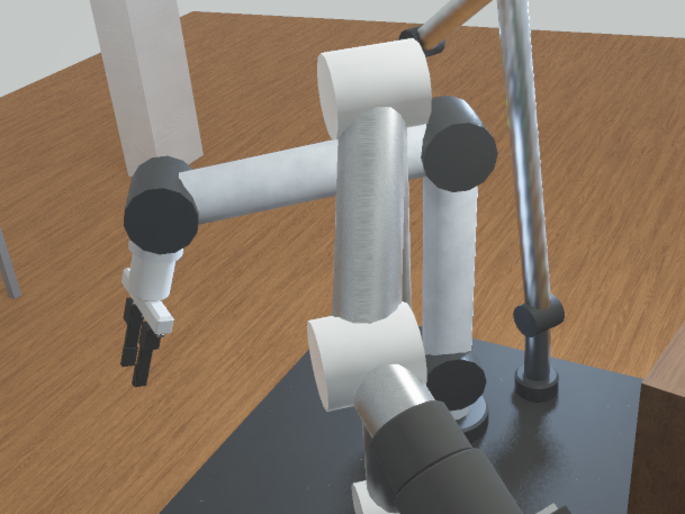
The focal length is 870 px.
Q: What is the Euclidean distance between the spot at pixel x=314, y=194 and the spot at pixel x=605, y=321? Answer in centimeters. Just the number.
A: 192.1
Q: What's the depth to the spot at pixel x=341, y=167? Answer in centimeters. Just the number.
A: 77.2
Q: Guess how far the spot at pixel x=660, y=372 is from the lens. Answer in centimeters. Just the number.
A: 96.5
